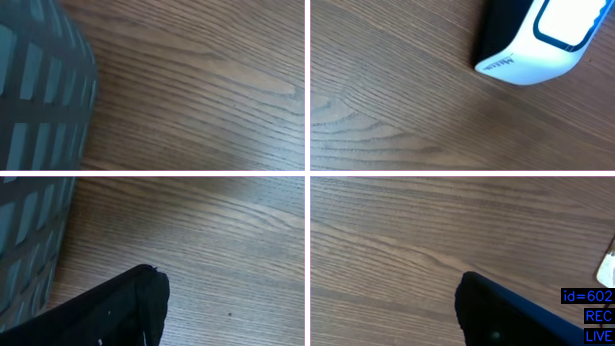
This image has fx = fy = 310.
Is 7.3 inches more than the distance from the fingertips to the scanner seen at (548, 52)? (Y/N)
N
